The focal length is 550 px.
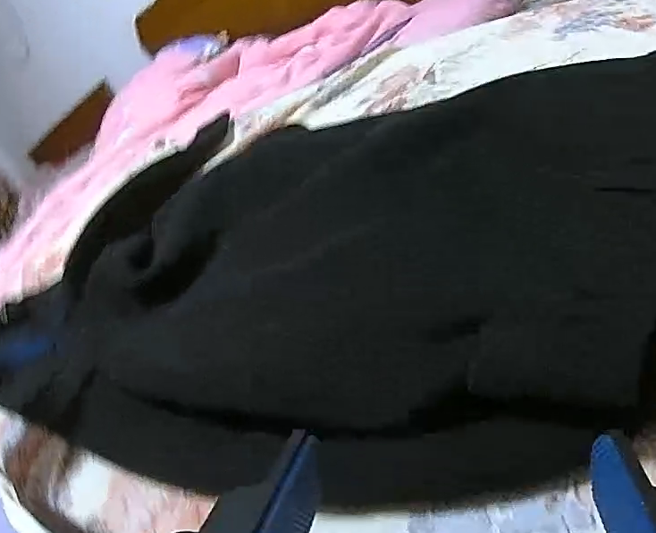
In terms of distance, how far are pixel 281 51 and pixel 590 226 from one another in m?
1.630

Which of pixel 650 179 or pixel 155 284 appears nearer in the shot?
pixel 650 179

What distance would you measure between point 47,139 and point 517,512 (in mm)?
4113

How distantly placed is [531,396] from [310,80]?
118.0cm

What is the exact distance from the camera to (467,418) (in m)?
0.173

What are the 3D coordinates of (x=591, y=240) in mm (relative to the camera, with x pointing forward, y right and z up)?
(177, 91, 10)

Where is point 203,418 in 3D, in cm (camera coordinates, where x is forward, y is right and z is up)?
(25.4, -6.2, -7.0)

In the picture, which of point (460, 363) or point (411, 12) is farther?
point (411, 12)

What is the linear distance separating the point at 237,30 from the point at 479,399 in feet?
7.227

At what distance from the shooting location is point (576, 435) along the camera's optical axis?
0.148m

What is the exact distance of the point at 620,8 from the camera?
411 mm

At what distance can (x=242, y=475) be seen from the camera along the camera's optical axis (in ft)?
0.709

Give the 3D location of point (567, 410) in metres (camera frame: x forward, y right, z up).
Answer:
(0.150, 0.070, -0.043)

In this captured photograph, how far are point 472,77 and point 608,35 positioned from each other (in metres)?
0.121

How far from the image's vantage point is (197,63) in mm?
1965

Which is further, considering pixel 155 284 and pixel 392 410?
pixel 155 284

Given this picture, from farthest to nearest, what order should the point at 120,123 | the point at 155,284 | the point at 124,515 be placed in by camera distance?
the point at 120,123
the point at 155,284
the point at 124,515

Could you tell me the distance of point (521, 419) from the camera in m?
0.162

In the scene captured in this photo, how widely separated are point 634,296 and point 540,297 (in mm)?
33

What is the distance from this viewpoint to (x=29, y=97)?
338.9cm

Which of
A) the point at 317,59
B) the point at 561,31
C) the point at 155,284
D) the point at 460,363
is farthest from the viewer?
the point at 317,59

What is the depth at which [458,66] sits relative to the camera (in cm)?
48.5

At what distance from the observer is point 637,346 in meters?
0.135
